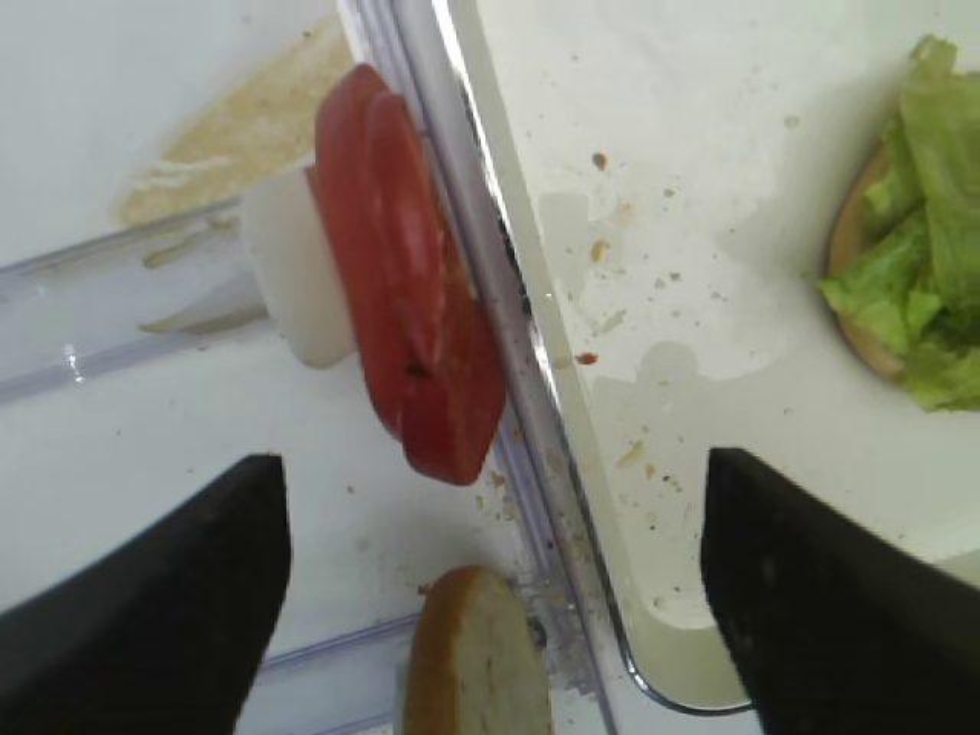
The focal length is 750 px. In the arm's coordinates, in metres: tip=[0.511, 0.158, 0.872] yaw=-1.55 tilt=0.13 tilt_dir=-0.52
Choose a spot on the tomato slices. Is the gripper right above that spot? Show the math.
Tomato slices: pixel (411, 354)
Spot straight below the gripper: (479, 402)
Offset right in the image ≈ -0.014 m
Offset up in the image ≈ 0.015 m
Image right, in the arm's axes = (cos(yaw), sin(yaw)) = (cos(-1.55), sin(-1.55)) = (0.021, -1.000)
Image up, in the arm's axes = (-sin(yaw), cos(yaw)) = (1.000, 0.021)
Move = offset right · image right + offset up · image up = -0.014 · (0.021, -1.000) + 0.015 · (1.000, 0.021) = (0.015, 0.014) m
Goal = tip + move = (0.511, 0.158) + (0.015, 0.014) = (0.526, 0.172) m
Length of the move = √(0.015² + 0.014²) = 0.021 m
Lined up (within 0.02 m)? 0.021 ≥ 0.02, so no
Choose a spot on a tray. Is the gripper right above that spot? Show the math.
Tray: pixel (530, 360)
Spot straight below the gripper: (479, 402)
Offset right in the image ≈ 0.017 m
Offset up in the image ≈ -0.004 m
Image right, in the arm's axes = (cos(yaw), sin(yaw)) = (cos(-1.55), sin(-1.55)) = (0.021, -1.000)
Image up, in the arm's axes = (-sin(yaw), cos(yaw)) = (1.000, 0.021)
Move = offset right · image right + offset up · image up = 0.017 · (0.021, -1.000) + (-0.004) · (1.000, 0.021) = (-0.004, -0.017) m
Goal = tip + move = (0.511, 0.158) + (-0.004, -0.017) = (0.507, 0.141) m
Length of the move = √((-0.004)² + (-0.017)²) = 0.017 m
Lined up (within 0.02 m)? 0.017 < 0.02, so yes
